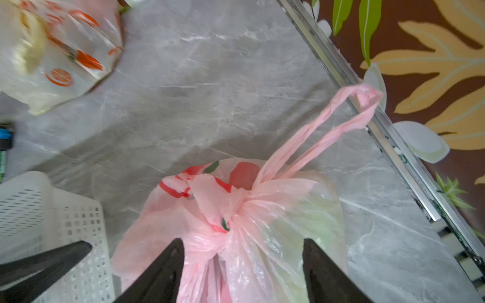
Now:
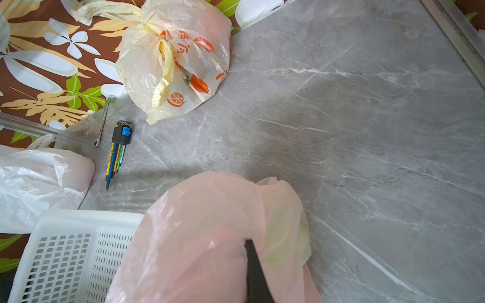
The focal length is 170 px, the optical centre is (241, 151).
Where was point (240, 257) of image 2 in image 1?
moved
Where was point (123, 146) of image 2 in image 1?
[4, 152]
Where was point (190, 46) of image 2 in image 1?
[64, 18]
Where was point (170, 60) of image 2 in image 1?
[38, 31]
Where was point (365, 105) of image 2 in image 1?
[239, 58]
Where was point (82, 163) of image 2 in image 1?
out of view
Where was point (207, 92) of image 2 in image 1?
[100, 68]
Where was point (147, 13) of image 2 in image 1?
out of view
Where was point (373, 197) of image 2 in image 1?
[253, 122]
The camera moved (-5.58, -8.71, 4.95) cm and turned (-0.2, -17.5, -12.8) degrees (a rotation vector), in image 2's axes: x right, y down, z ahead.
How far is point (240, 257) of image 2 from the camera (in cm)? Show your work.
Match in image 1: it moved, so can't triangulate
Depth ≈ 7.8 cm
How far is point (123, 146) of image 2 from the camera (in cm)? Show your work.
Match in image 1: (4, 152)
Lens distortion: small
With the camera's turn undone = (4, 152) rotated by (0.2, 17.5, 12.8) degrees = (117, 118)
Disparity in y = 118 − 146 = -28 px
Pixels from centre = 118 − 151 = -33 px
Depth = (focal length × move down − pixels from centre × move ahead) / disparity = (170 × (-8.71) − (-33) × 4.95) / (-28) = (-1480.7 − (-163.35)) / (-28) = -1317.35 / (-28) = 47.0 cm
